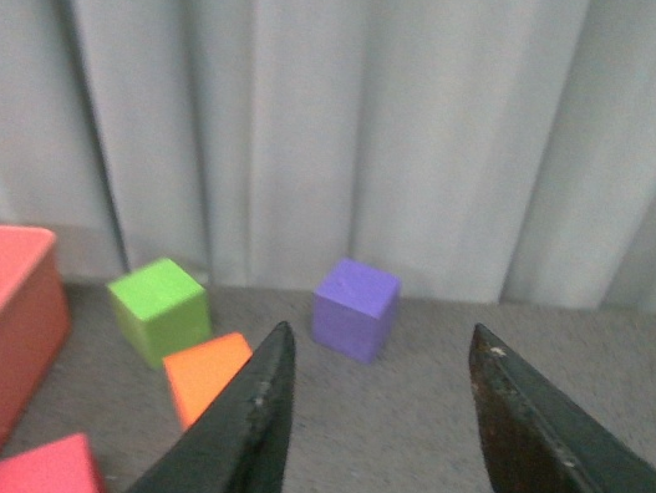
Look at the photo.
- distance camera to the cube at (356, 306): 0.424 m
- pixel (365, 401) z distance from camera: 0.421 m
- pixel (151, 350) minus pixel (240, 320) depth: -0.072 m
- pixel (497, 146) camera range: 0.427 m
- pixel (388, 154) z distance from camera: 0.449 m
